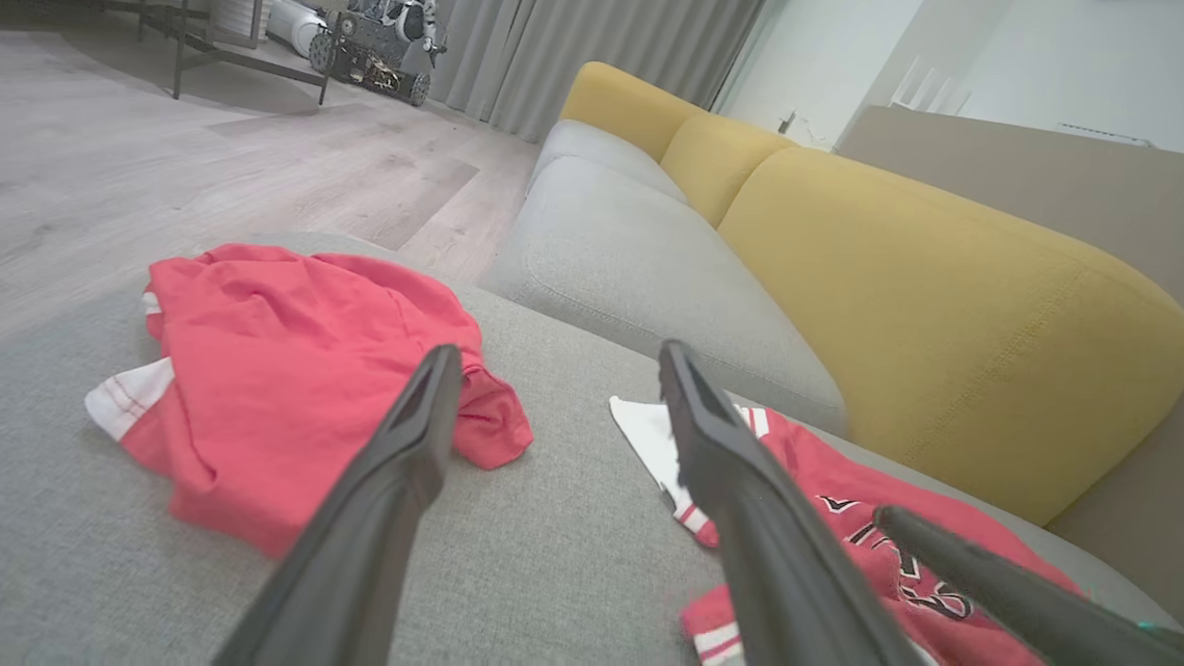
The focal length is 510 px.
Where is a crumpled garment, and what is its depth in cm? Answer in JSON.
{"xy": [296, 385], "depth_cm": 23.2}
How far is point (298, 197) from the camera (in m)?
1.36
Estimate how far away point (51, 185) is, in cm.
95.9
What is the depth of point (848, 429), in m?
0.80
